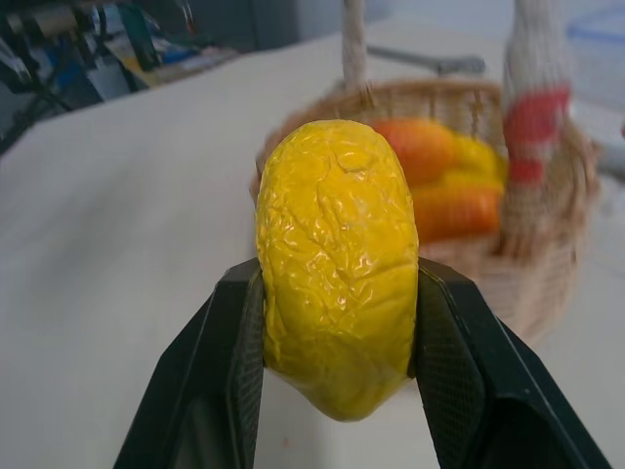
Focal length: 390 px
Q: Measure the straight-line distance from the bumpy yellow lemon seen at 337,265 to the spot at 547,120.
A) 5.4 cm B) 18.8 cm C) 35.1 cm D) 10.1 cm
A: D)
Q: depth from camera for the bumpy yellow lemon seen at 337,265
A) 14.5 cm B) 7.6 cm
A: B)
Q: the depth at the spot at 307,139?
A) 9.3 cm B) 21.8 cm C) 14.2 cm
A: A)
Q: Can you estimate how far the spot at 193,338 is from the spot at 338,395?
A) 3.3 cm B) 1.9 cm
A: A)
